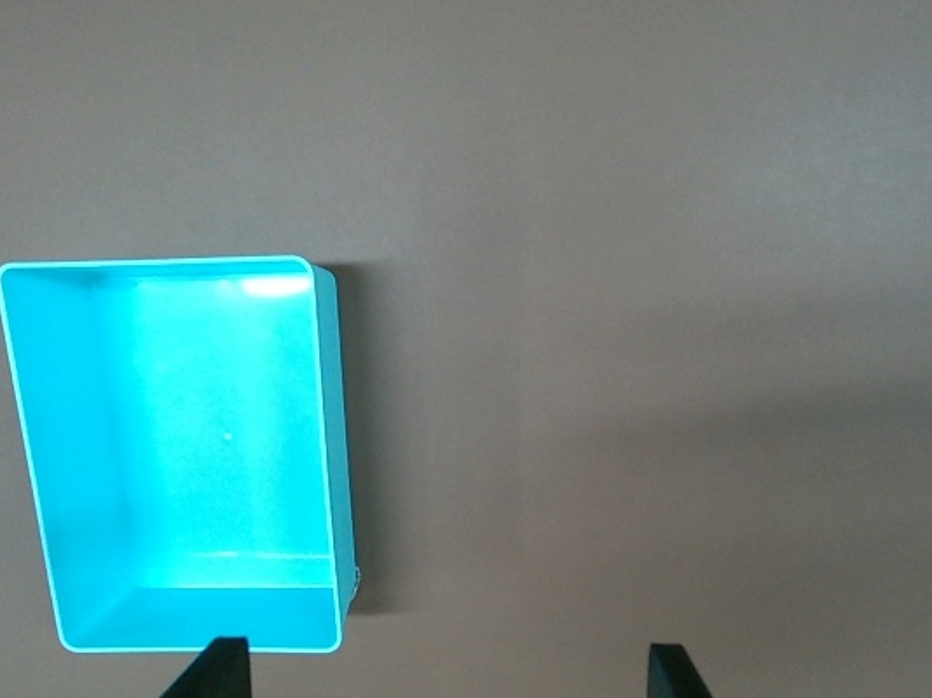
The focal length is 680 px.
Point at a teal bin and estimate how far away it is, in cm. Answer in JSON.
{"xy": [178, 383], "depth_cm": 61.6}
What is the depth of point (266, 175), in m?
0.574
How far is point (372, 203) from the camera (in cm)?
57.7
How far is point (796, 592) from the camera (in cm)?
64.8
